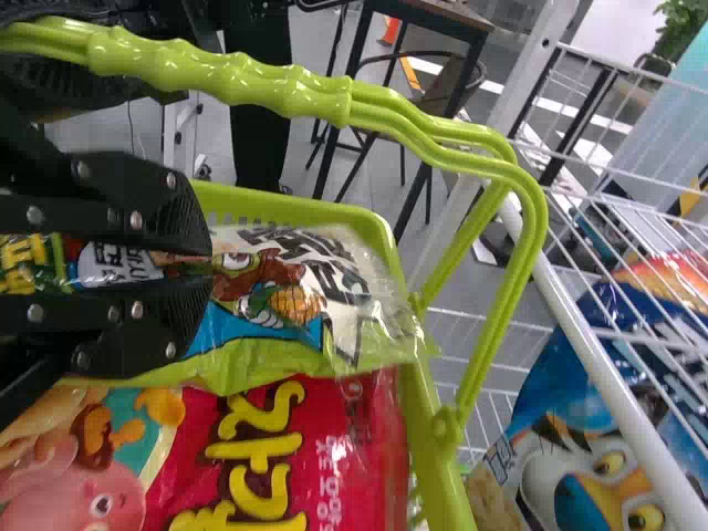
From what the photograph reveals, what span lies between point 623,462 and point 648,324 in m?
0.103

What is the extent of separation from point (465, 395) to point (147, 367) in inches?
5.31

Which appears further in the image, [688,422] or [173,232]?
[688,422]

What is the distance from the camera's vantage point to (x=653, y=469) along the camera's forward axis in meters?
0.162

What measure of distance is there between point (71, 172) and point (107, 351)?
4.9 centimetres

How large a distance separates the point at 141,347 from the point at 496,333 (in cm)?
13.6

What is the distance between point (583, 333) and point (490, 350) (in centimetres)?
5.5

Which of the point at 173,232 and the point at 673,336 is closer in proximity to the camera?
the point at 173,232

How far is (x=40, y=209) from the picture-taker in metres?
0.101

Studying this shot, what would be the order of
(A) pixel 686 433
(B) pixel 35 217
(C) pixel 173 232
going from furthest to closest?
(A) pixel 686 433, (C) pixel 173 232, (B) pixel 35 217

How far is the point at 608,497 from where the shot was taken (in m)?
0.305

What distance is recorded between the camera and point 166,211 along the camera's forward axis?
0.468 ft

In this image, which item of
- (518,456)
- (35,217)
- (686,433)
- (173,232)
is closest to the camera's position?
(35,217)

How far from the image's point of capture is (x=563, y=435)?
0.349 m

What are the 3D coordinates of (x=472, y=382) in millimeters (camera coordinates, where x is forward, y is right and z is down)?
(196, 51, 54)

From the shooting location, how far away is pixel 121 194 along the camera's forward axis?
0.404 feet

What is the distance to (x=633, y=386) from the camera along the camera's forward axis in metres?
0.321

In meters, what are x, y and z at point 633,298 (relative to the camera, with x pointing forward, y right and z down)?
(0.343, 0.218, 0.028)

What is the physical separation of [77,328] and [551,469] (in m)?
0.356

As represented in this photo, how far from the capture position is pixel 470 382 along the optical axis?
0.196 meters

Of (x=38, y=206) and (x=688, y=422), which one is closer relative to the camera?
(x=38, y=206)

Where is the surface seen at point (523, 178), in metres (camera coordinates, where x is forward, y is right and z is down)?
(0.154, 0.058, -0.030)

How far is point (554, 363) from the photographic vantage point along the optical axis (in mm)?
383
